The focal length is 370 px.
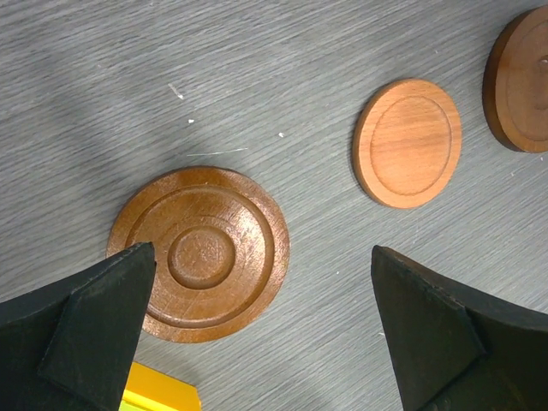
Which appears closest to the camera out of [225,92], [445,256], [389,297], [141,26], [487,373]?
[487,373]

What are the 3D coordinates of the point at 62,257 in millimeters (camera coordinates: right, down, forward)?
(-117, 29, 201)

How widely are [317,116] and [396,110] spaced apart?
5.6 cm

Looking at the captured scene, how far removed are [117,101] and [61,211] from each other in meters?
0.067

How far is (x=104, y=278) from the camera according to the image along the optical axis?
0.342 ft

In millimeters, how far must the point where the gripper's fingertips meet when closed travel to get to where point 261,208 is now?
81

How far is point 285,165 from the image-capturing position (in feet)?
0.778

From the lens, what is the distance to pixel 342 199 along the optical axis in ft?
0.844

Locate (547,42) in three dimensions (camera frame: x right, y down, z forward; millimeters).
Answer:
(207, -123, 281)

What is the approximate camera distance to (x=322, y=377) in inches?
11.18

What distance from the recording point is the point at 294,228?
0.818ft

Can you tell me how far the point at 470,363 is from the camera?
3.05 inches

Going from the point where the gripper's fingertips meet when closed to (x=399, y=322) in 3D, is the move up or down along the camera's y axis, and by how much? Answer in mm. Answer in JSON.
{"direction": "down", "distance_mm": 19}

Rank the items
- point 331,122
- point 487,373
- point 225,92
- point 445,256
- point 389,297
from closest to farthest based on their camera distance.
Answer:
1. point 487,373
2. point 389,297
3. point 225,92
4. point 331,122
5. point 445,256

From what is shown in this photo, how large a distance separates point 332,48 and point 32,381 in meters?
0.225

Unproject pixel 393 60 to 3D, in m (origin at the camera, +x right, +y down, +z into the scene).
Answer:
(0.080, -0.097, 0.249)

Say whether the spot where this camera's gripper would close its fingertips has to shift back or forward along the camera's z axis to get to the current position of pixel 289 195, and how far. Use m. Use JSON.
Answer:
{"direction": "forward", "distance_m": 0.093}

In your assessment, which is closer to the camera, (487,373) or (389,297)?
(487,373)

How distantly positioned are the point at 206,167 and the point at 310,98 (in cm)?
7.9

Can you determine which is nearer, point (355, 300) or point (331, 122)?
point (331, 122)

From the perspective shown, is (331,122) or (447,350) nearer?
(447,350)

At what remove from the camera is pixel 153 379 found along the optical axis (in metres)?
0.225

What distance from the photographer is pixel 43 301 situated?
85 mm

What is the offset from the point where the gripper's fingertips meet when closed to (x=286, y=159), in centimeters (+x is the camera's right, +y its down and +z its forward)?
(1.3, -4.8, 8.8)

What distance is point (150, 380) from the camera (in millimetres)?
221

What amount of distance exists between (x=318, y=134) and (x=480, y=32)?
0.147m

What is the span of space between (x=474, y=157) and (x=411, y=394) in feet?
0.775
